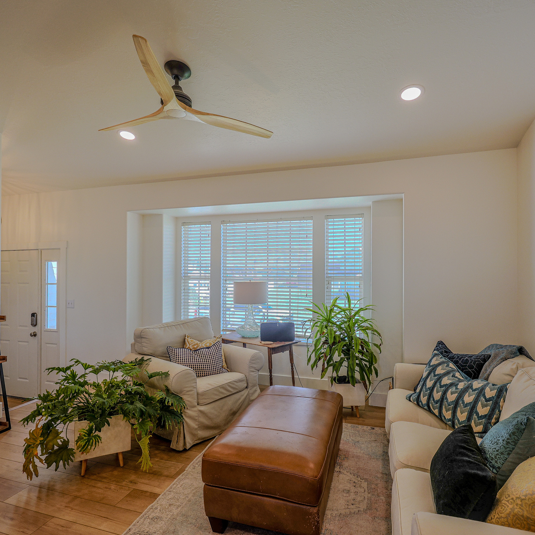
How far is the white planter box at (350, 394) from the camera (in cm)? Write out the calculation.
Edges: (330, 389), (365, 389)
Actual size ≈ 33.3 cm
Size in pixels = 365 − 330 = 35 px
Focal length ≈ 370 px
Distance from the camera = focal length × actual size / size in pixels = 370 × 33.3 / 35 = 352.0 cm
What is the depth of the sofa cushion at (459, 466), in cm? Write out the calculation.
Edges: (464, 424), (481, 521)
Actual size ≈ 33.1 cm
Size in pixels = √((481 − 464)² + (521 − 424)²) = 98 px
Distance from the camera = focal length × actual size / size in pixels = 370 × 33.1 / 98 = 125.0 cm
